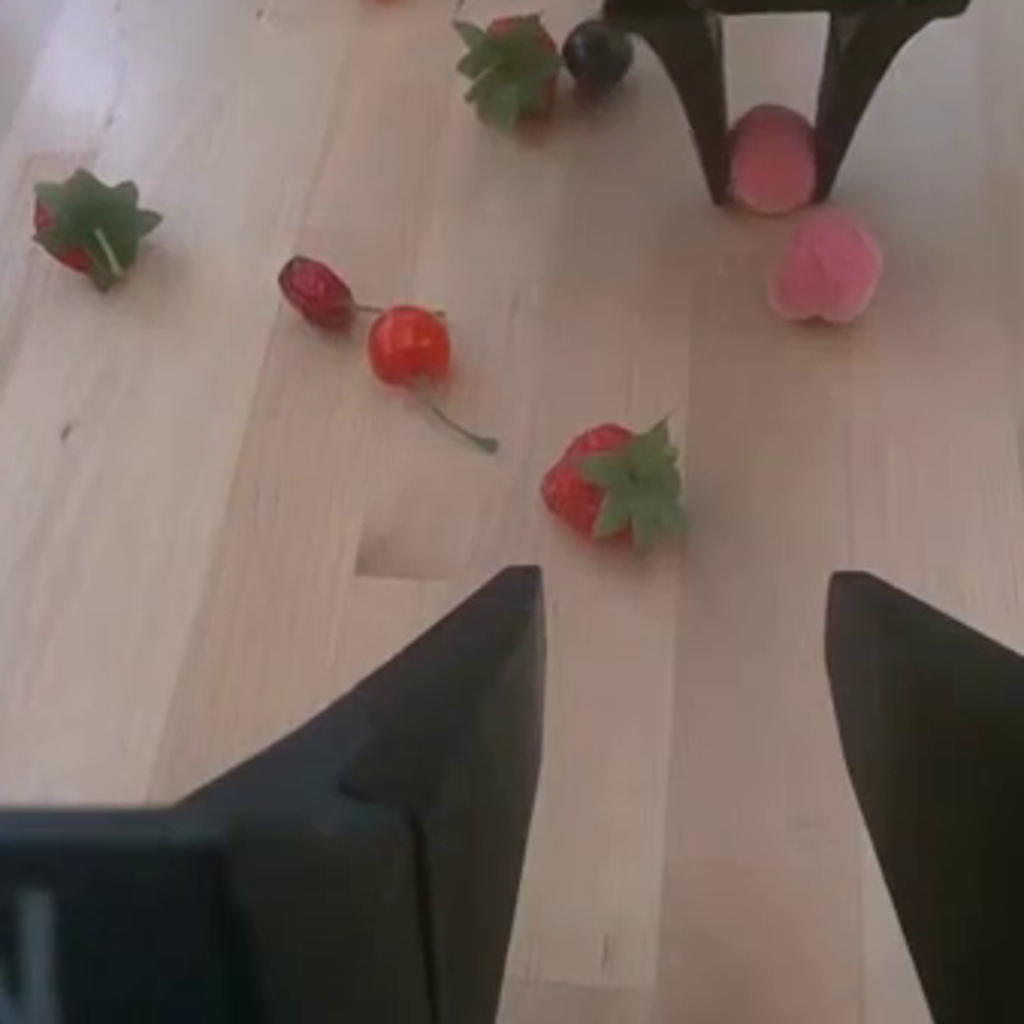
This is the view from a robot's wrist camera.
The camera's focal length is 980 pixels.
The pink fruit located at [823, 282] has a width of 1.1 in.
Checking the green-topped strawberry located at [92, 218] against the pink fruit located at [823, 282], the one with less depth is the pink fruit.
